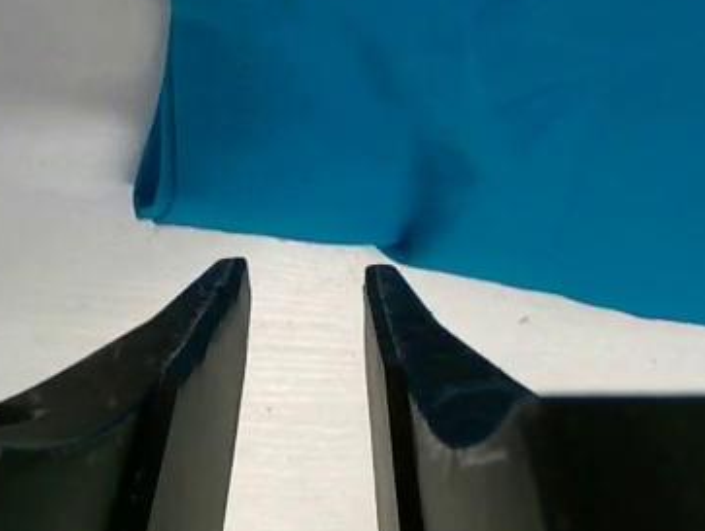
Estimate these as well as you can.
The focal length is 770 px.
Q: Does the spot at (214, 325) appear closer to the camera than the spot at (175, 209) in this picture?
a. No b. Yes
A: b
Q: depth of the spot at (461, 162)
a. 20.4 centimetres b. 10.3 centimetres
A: a
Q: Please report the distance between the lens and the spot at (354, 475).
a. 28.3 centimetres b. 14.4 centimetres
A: a
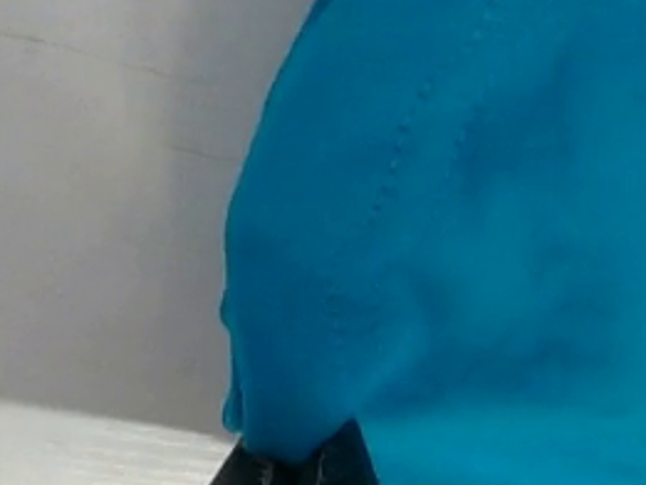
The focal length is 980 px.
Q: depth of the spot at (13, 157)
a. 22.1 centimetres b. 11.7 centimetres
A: b
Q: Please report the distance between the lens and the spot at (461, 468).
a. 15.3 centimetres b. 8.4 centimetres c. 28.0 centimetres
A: a
